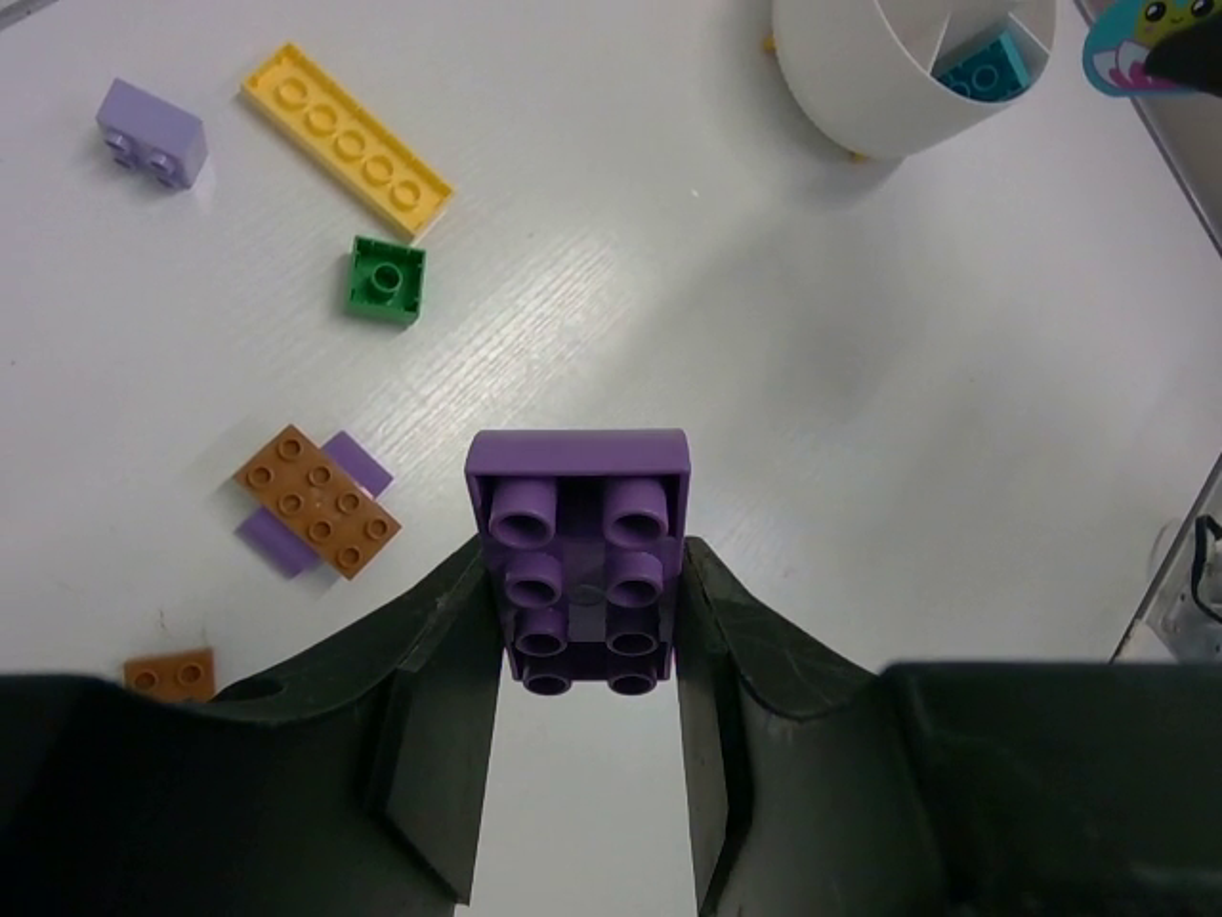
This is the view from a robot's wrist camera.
the depth move for the green brick at (388, 272) to reach the lilac brick at (579, 507), relative to the camera, is closer
Measured against the lilac brick at (579, 507), the green brick at (388, 272) falls to the left in the image.
the on-screen vertical direction for getting the lilac brick at (579, 507) to the green brick at (388, 272) is up
